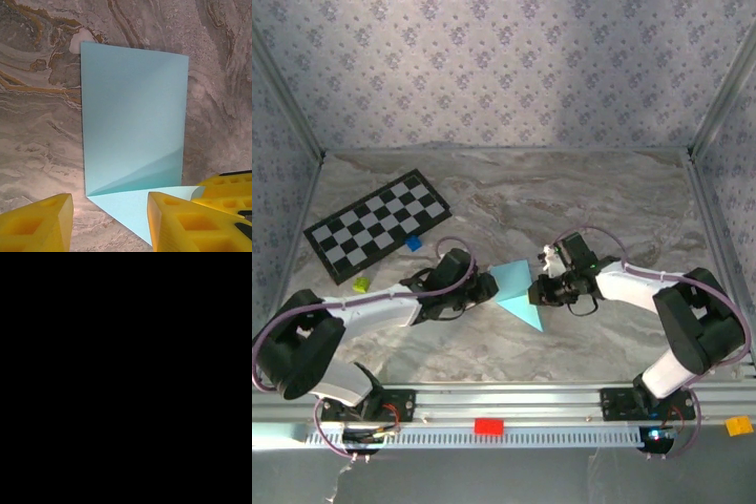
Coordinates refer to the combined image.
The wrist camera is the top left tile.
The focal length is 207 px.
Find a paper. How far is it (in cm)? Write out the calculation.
Position in the image: (132, 115)
Opposite edges: (135, 49), (144, 240)
Apparent size = √((144 − 135)² + (240 − 49)²) = 191 px
Physical size ≈ 15.9 cm
Distance = focal length × physical size ÷ apparent size = 207 × 15.9 ÷ 191 = 17.2 cm
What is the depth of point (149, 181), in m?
0.176
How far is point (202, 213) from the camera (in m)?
0.070
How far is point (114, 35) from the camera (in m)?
0.143
